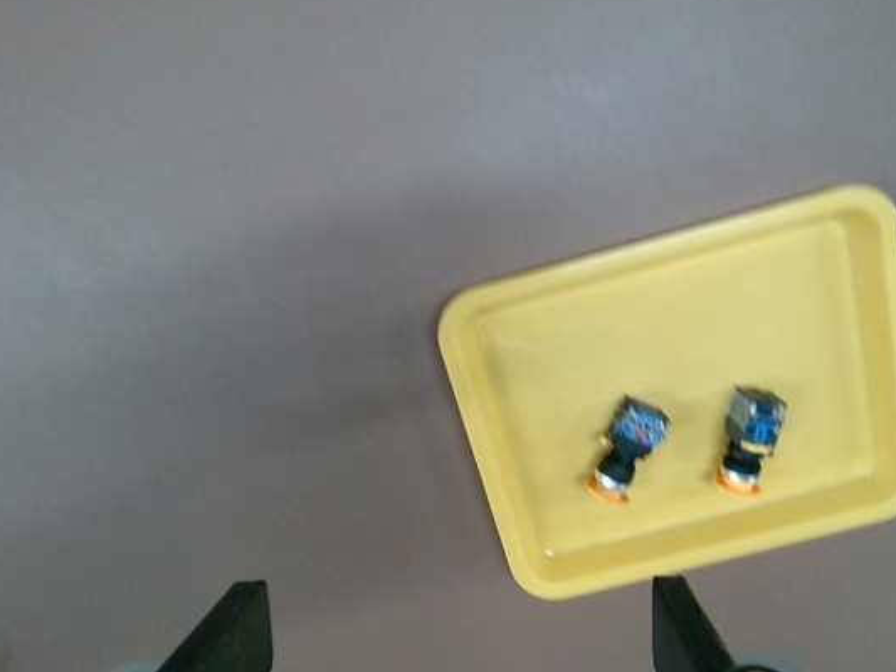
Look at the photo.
- the yellow tray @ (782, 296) L-R distance from jaws: Right: 222 millimetres.
- gripper-frame up/down to the yellow tray: Up: 65 millimetres.
- the yellow tray forward distance from tips along the tool axis: 330 millimetres.
